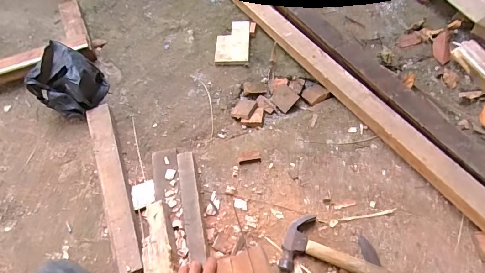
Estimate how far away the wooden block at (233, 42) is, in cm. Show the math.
Opposite edges: (232, 21), (232, 64)
Real span ≈ 13.2 cm
Span in the image = 64 - 21 = 43 px
Focal length ≈ 340 px
Depth = focal length · real span / span in the image = 340 · 13.2 / 43 = 104.4 cm
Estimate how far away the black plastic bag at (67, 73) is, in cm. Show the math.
Opposite edges: (37, 63), (98, 104)
Real span ≈ 20.1 cm
Span in the image = √((98 - 37)² + (104 - 63)²) = 73 px
Depth = focal length · real span / span in the image = 340 · 20.1 / 73 = 93.6 cm
